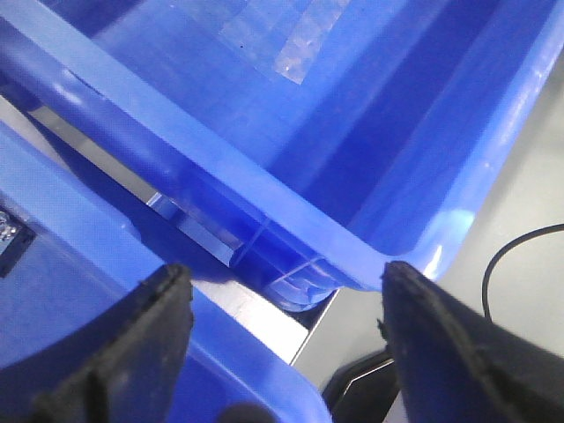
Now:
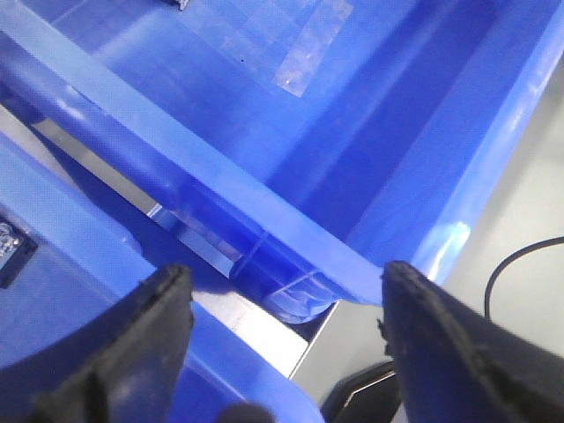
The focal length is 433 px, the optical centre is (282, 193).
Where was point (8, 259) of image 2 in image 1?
[5, 248]
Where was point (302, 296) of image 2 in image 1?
[303, 284]
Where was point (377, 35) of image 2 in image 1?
[378, 21]
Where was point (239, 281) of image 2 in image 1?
[239, 270]
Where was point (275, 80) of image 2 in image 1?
[274, 67]
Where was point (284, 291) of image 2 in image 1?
[285, 279]
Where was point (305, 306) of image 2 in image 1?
[306, 293]
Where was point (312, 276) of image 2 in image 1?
[314, 263]
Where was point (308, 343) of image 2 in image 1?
[309, 331]
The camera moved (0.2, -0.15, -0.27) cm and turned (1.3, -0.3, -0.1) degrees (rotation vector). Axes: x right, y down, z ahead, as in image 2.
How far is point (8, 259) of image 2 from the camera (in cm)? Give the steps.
Match in image 1: (5, 248)
Lens distortion: small
With the camera's turn undone = (5, 248) rotated by (-1.3, 0.3, 0.1) degrees = (7, 257)
Disparity in y = 257 - 259 = -2 px, too small to triangulate
Depth by eye: about 28.3 cm
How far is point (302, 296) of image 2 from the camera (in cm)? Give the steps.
Match in image 1: (303, 284)
Lens distortion: small
With the camera's turn undone = (303, 284) rotated by (-1.3, 0.3, 0.1) degrees = (305, 294)
Disparity in x = 305 - 302 = 3 px, too small to triangulate
Depth by eye: about 25.8 cm
